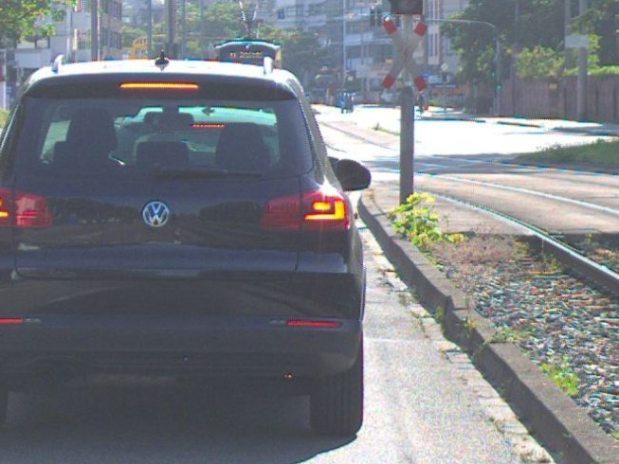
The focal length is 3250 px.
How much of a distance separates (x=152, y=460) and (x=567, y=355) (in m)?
5.35

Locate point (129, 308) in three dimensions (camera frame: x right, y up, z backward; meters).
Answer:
(-0.75, -0.31, -13.50)

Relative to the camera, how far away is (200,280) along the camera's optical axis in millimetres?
13542

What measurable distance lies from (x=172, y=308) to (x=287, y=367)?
0.54m

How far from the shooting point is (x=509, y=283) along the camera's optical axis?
2414 centimetres

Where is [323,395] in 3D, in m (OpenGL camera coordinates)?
(0.06, -0.70, -14.07)

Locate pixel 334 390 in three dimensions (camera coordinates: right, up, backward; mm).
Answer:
(107, -686, -14153)

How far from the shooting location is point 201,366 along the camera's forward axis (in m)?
13.6

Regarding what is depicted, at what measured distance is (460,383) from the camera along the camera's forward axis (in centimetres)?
1713

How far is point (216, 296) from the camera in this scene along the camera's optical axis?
13.5 metres

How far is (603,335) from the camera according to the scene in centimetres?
2018

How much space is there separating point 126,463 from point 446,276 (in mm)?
12909

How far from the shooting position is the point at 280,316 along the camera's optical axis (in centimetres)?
1348

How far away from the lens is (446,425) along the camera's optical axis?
14.9 m

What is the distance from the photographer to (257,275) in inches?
530
